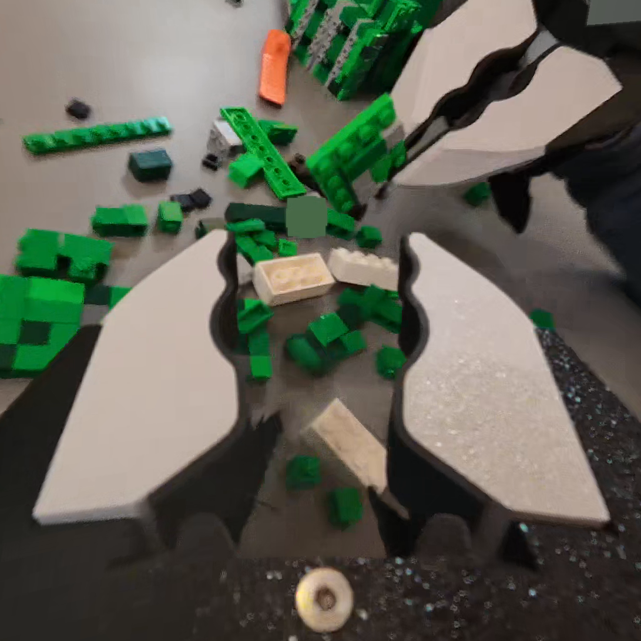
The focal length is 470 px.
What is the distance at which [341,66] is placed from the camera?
0.293 m

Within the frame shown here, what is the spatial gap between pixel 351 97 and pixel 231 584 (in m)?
0.320

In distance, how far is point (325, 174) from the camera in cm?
14.5

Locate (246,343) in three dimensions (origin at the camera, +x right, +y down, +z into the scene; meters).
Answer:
(-0.027, 0.007, 0.176)

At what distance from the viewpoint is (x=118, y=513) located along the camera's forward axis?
0.212 feet

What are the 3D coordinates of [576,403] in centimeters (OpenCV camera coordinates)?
(4.2, 1.3, 7.9)

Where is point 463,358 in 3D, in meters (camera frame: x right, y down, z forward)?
(0.026, 0.006, 0.086)

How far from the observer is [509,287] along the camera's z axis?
281mm

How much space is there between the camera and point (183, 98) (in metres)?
0.238

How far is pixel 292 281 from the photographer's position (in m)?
0.197

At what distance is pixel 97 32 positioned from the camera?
0.234m

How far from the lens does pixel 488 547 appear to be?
69mm

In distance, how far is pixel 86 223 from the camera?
0.584 ft
